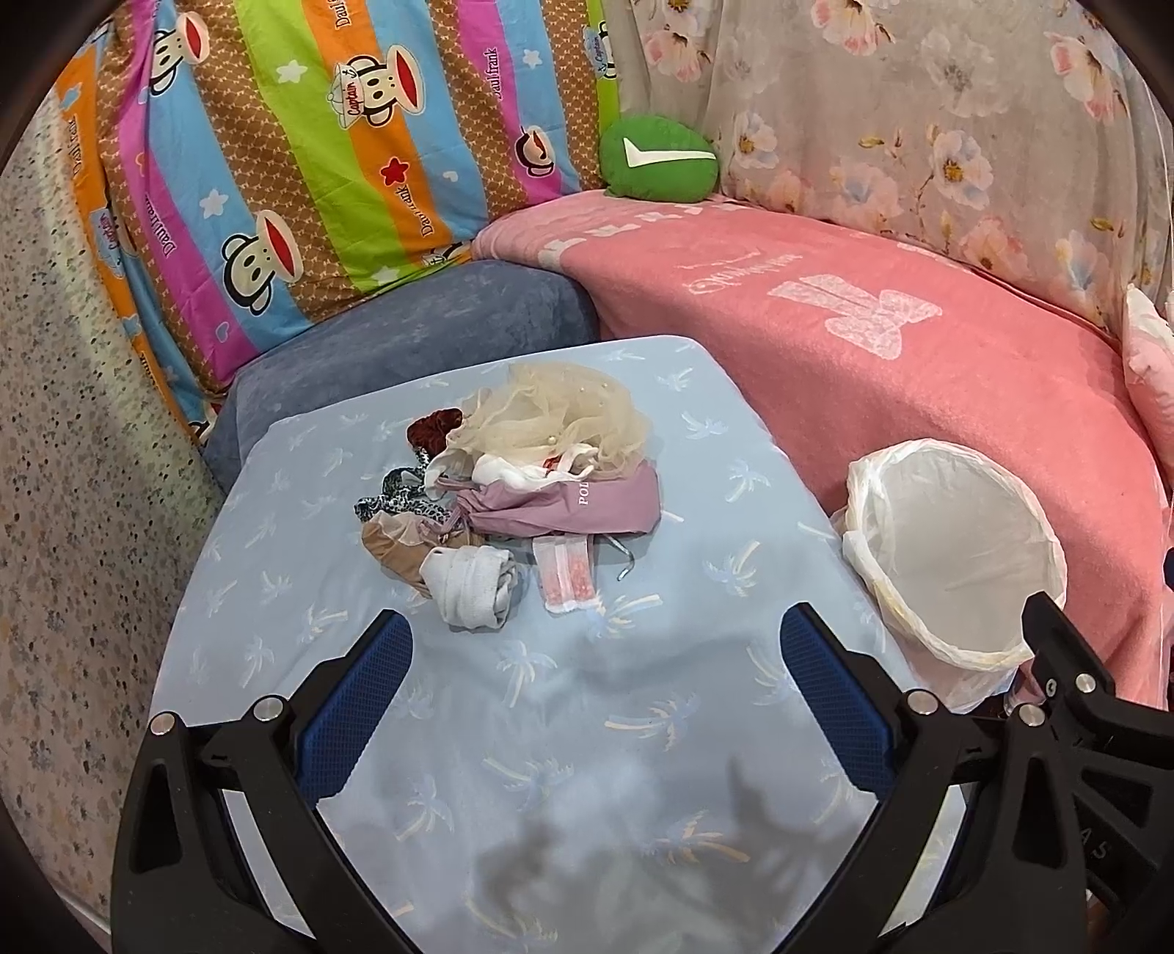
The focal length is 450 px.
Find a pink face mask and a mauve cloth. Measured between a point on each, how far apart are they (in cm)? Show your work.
Pink face mask: at (563, 577), depth ≈ 31.1 cm
Mauve cloth: at (588, 502), depth ≈ 31.1 cm
Difference across the image ≈ 5.5 cm
Depth difference = 31.1 - 31.1 = 0.0 cm
Distance = √(difference across the image² + depth difference²) = √(5.5² + 0.0²) = 5.5 cm
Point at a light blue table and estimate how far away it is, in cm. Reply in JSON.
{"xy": [514, 734], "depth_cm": 24.8}
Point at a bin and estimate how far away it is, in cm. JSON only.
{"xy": [954, 566], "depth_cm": 40.4}
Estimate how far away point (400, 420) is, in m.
0.52
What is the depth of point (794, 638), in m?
0.10
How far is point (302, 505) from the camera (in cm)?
42.8
